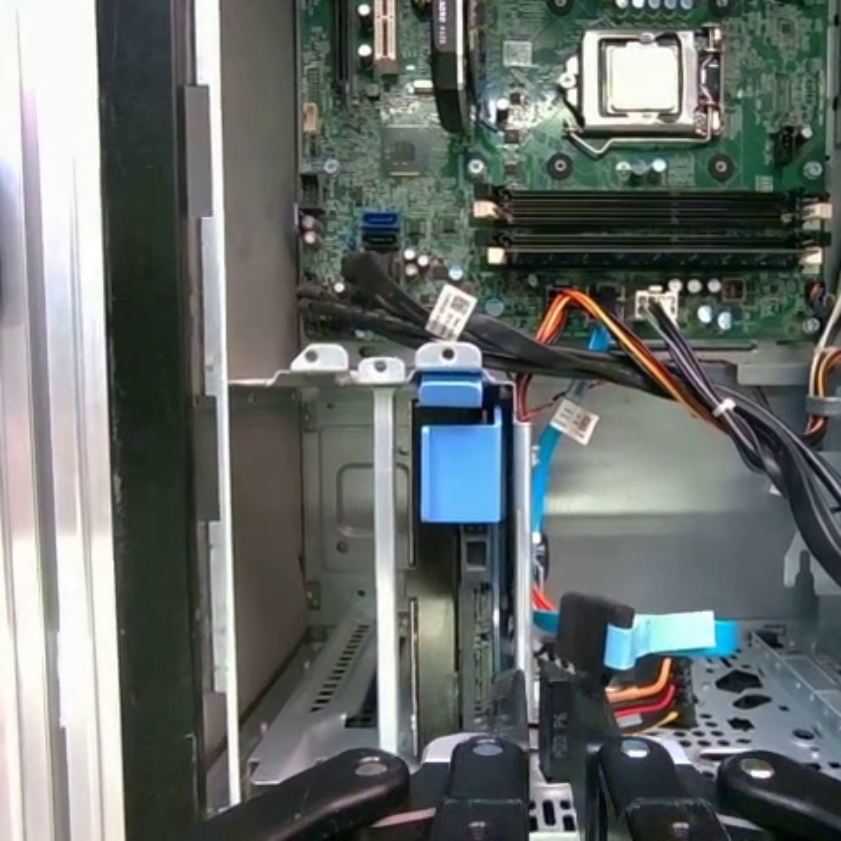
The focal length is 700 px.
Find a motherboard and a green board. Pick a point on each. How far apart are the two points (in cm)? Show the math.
Motherboard: at (621, 149), depth ≈ 32.0 cm
Green board: at (375, 149), depth ≈ 31.8 cm
Offset in the image plane ≈ 11.3 cm
Depth offset = 32.0 − 31.8 = 0.2 cm
Distance = √(offset in the image plane² + depth offset²) = √(11.3² + 0.2²) = 11.3 cm
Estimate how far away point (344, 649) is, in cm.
29.5
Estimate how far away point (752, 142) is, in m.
0.321
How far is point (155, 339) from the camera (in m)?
0.165
